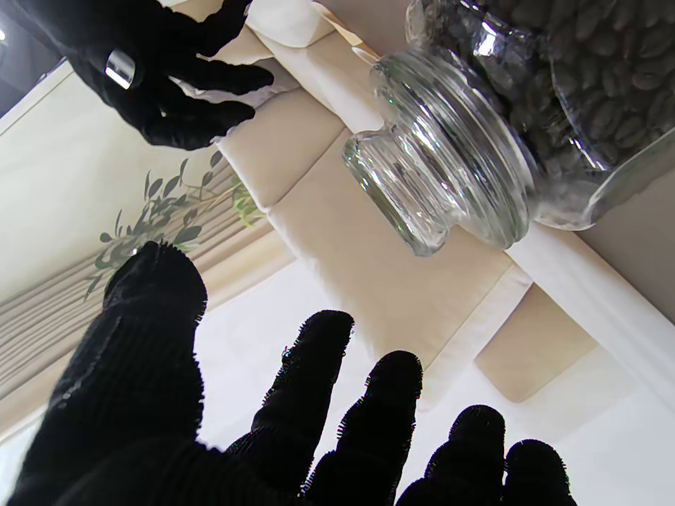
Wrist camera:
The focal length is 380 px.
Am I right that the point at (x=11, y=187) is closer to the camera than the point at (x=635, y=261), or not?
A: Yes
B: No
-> B
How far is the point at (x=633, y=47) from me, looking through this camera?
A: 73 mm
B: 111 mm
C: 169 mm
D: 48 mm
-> B
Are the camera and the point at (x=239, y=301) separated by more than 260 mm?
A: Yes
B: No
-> A
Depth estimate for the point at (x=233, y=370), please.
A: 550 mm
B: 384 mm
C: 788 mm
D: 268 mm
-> A
